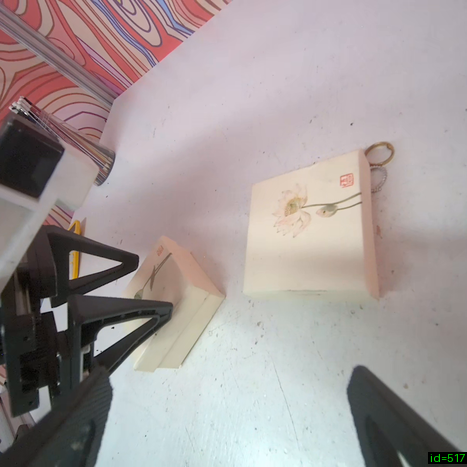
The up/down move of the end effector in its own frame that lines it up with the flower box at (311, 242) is 2 millimetres up.
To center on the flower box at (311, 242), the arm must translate right.
